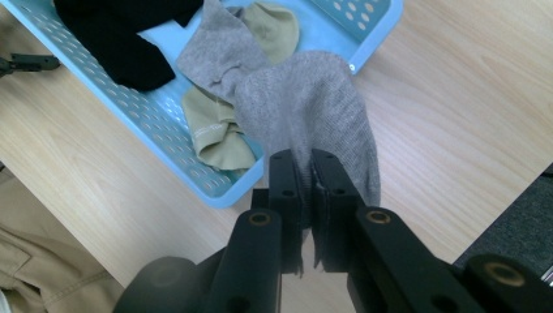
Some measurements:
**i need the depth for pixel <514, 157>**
264 mm or so.

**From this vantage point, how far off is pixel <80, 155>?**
It's 332 mm away.

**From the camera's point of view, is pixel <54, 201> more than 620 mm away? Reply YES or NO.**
NO

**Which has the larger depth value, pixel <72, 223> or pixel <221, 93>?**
Farther: pixel <72, 223>

